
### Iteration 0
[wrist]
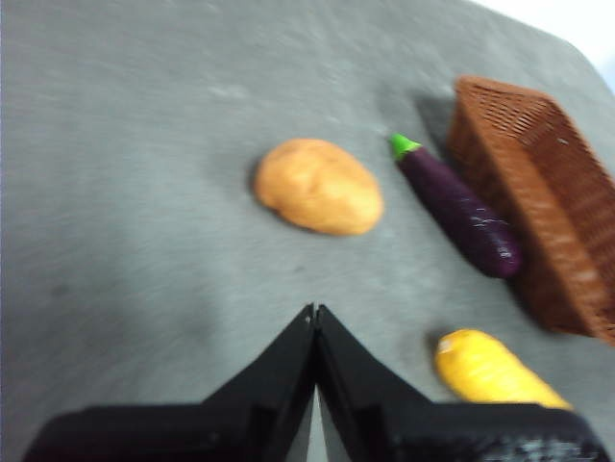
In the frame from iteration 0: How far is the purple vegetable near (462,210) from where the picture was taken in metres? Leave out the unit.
0.380

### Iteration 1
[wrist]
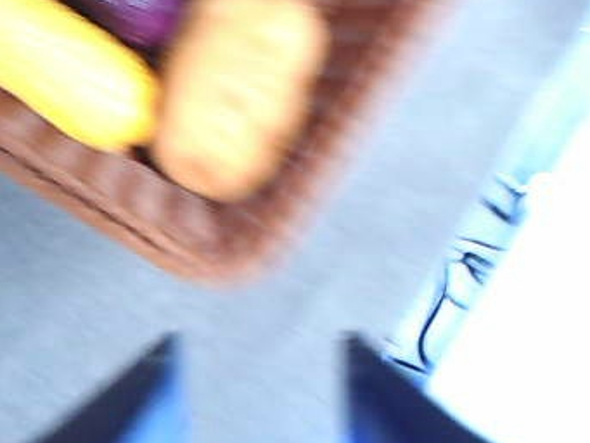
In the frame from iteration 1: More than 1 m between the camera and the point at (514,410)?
No
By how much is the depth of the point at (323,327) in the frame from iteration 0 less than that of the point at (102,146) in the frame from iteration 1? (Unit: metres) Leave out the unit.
0.222
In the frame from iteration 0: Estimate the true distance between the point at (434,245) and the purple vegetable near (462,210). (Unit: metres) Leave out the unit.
0.039
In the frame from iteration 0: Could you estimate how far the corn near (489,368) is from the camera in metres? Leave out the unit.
0.296
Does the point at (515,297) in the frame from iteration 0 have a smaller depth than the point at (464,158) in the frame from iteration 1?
Yes
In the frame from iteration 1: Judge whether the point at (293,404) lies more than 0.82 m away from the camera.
No
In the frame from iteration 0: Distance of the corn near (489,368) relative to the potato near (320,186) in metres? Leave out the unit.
0.167
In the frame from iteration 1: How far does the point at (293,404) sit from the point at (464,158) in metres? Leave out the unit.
0.187
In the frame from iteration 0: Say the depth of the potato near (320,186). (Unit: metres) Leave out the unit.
0.287
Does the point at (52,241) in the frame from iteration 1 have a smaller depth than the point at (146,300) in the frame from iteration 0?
No
